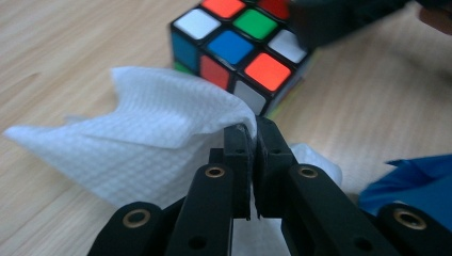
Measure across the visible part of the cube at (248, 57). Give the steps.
Real size ≈ 6.3 cm
Opposite edges: (173, 57), (309, 57)
Size in pixels = 309 − 173 = 136 px
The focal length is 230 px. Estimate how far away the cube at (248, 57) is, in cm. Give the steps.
Distance = focal length × real size ÷ size in pixels = 230 × 6.3 ÷ 136 = 10.7 cm
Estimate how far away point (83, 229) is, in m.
0.110
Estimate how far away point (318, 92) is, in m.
0.160
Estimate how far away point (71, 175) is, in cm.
11.7
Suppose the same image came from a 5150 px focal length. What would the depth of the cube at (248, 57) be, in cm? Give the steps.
Distance = focal length × real size ÷ size in pixels = 5150 × 6.3 ÷ 136 = 238.6 cm
